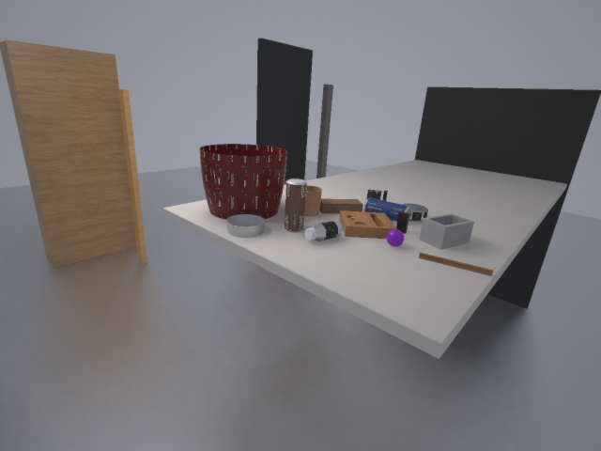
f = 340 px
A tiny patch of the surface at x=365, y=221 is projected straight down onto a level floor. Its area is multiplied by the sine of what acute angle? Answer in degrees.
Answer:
89°
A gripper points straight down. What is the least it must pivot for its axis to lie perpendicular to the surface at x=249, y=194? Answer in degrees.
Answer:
83°
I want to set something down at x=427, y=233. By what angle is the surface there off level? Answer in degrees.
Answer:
90°
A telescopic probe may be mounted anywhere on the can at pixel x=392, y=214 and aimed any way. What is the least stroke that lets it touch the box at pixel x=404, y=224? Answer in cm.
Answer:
5 cm
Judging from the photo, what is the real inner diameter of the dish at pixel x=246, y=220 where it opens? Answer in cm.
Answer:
9 cm
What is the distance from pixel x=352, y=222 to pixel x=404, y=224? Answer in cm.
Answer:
15 cm
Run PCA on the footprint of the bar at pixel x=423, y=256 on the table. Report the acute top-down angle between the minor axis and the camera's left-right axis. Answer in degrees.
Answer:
63°
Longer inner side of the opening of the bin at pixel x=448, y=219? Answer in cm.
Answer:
9 cm
